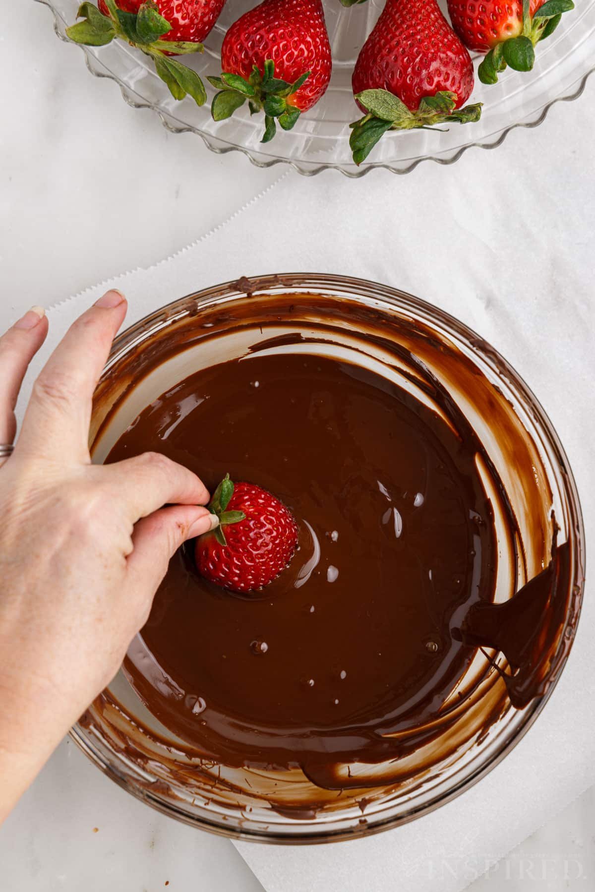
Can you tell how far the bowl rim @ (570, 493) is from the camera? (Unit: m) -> The estimated depth of the bowl rim @ (570, 493) from the camera is 0.444m.
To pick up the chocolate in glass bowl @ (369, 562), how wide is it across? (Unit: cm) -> The breadth of the chocolate in glass bowl @ (369, 562) is about 22.9cm.
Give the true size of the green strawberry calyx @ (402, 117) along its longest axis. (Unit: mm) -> The real-world length of the green strawberry calyx @ (402, 117) comes to approximately 49mm.
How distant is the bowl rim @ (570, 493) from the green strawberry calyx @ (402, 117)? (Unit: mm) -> The distance of the green strawberry calyx @ (402, 117) from the bowl rim @ (570, 493) is about 159mm.
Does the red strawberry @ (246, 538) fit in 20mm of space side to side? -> No.
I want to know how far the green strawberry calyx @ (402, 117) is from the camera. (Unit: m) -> In camera coordinates, the green strawberry calyx @ (402, 117) has a depth of 0.420m.
